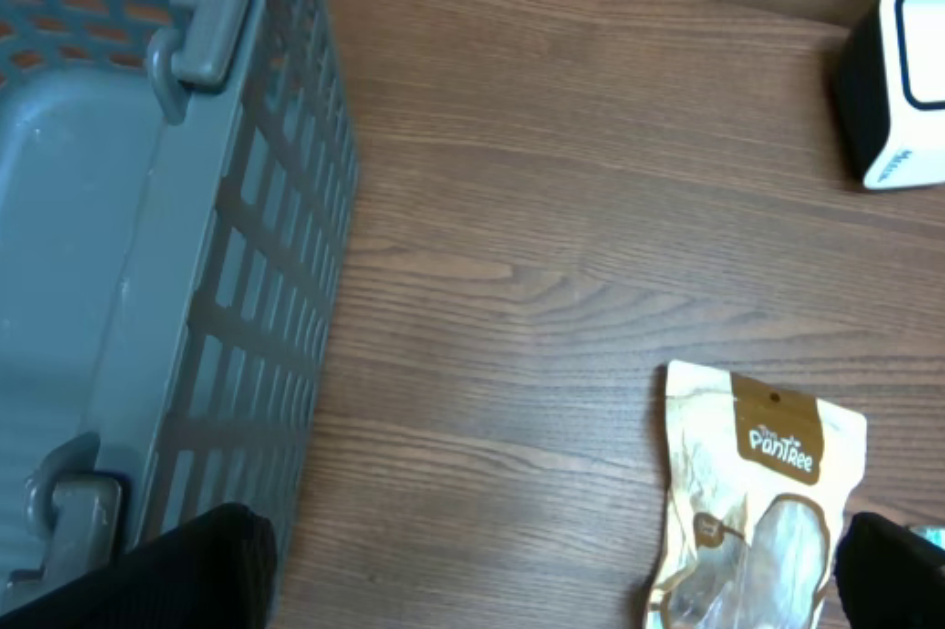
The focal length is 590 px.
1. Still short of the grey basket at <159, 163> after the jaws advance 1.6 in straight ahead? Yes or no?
yes
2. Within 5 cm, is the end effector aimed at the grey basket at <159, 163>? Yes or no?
no
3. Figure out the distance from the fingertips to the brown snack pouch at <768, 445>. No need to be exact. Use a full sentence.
Measured at the fingertips, my distance to the brown snack pouch at <768, 445> is 12 in.
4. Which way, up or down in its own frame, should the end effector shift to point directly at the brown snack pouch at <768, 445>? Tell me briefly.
The gripper should go down.
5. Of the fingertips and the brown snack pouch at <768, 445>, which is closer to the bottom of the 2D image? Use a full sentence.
The fingertips are nearer the bottom of the 2D image than the brown snack pouch at <768, 445>.
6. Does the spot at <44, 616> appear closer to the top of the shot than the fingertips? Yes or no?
No.
